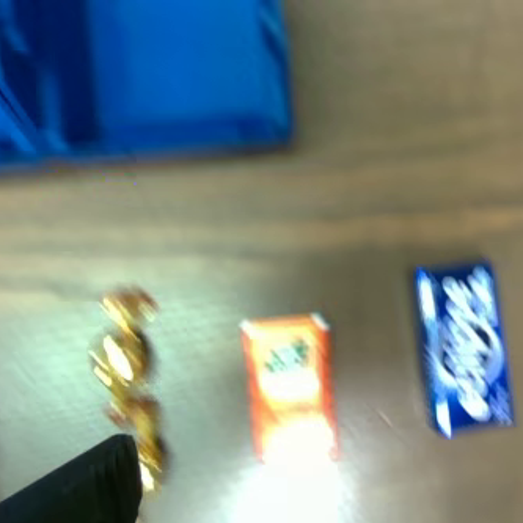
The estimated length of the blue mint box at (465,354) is 0.075 meters.
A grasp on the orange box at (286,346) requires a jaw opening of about 0.036 meters.
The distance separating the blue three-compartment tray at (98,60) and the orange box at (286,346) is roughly 0.165 meters.
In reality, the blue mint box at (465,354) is 0.039 meters wide.
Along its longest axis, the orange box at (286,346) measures 0.066 meters.
